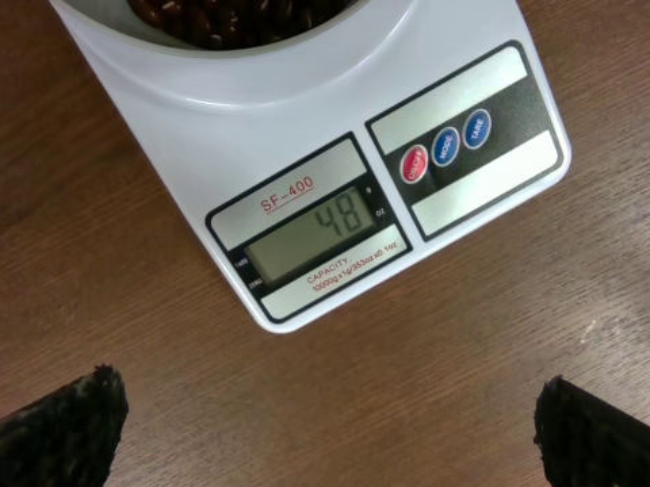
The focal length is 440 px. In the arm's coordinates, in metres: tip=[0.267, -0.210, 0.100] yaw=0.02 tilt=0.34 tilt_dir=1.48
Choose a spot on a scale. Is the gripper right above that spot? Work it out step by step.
Scale: pixel (343, 142)
Going straight down, the gripper lands at: (328, 298)
Offset right in the image: about 0.004 m
Offset up in the image: about 0.064 m
Image right, in the arm's axes = (cos(yaw), sin(yaw)) = (cos(0.02), sin(0.02)) = (1.000, 0.020)
Image up, in the arm's axes = (-sin(yaw), cos(yaw)) = (-0.020, 1.000)
Move = offset right * image right + offset up * image up = 0.004 * (1.000, 0.020) + 0.064 * (-0.020, 1.000) = (0.003, 0.064) m
New position = tip + move = (0.267, -0.210) + (0.003, 0.064) = (0.270, -0.146) m
Distance to move = sqrt(0.003^2 + 0.064^2) = 0.064 m
Lined up (within 0.02 m)? 0.064 >= 0.02, so no
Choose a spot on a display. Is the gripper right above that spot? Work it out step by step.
Display: pixel (336, 221)
Going straight down, the gripper lands at: (328, 298)
Offset right in the image: about 0.003 m
Offset up in the image: about 0.033 m
Image right, in the arm's axes = (cos(yaw), sin(yaw)) = (cos(0.02), sin(0.02)) = (1.000, 0.020)
Image up, in the arm's axes = (-sin(yaw), cos(yaw)) = (-0.020, 1.000)
Move = offset right * image right + offset up * image up = 0.003 * (1.000, 0.020) + 0.033 * (-0.020, 1.000) = (0.002, 0.033) m
New position = tip + move = (0.267, -0.210) + (0.002, 0.033) = (0.269, -0.177) m
Distance to move = sqrt(0.002^2 + 0.033^2) = 0.033 m
Lined up (within 0.02 m)? 0.033 >= 0.02, so no
